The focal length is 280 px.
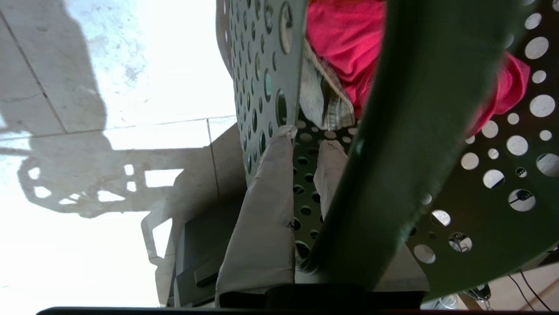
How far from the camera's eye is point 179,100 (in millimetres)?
474

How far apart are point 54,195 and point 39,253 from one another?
0.163 m

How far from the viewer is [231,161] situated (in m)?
0.563

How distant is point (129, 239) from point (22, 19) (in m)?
0.433

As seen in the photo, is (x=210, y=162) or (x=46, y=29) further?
(x=210, y=162)

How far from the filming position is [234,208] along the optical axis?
1.681ft

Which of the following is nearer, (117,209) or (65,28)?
(65,28)

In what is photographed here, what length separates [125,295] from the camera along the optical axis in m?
0.718

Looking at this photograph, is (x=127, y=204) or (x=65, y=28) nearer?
(x=65, y=28)

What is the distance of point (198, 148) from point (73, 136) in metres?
0.204

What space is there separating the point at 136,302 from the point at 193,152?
1.580 ft

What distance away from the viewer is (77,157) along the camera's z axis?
48.8cm

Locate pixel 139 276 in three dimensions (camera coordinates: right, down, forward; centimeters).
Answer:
(-34.3, 28.4, 69.4)

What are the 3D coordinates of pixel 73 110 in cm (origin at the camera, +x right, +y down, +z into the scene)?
(-32.8, -8.1, 44.9)

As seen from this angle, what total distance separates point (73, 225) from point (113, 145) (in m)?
0.210

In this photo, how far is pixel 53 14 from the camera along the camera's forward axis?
38.5 cm

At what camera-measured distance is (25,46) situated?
39.5cm

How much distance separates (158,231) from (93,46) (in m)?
0.386

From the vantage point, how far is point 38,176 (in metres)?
0.492

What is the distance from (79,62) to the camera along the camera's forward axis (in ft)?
1.371

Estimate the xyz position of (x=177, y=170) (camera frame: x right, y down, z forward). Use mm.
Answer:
(-197, 18, 548)
